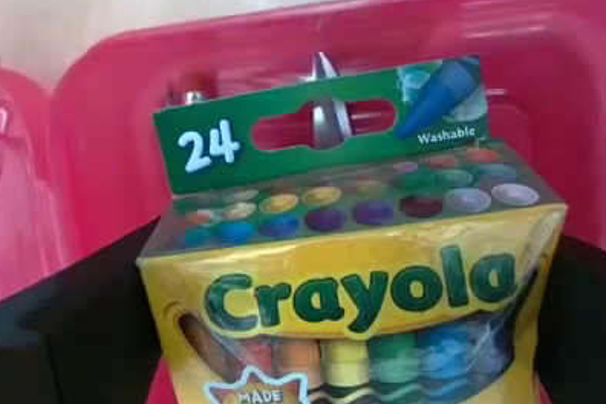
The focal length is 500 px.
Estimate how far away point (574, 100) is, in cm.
12.0
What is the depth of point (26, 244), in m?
0.164
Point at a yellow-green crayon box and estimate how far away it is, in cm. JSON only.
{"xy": [346, 273], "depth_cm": 7.9}
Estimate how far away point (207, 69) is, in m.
0.143
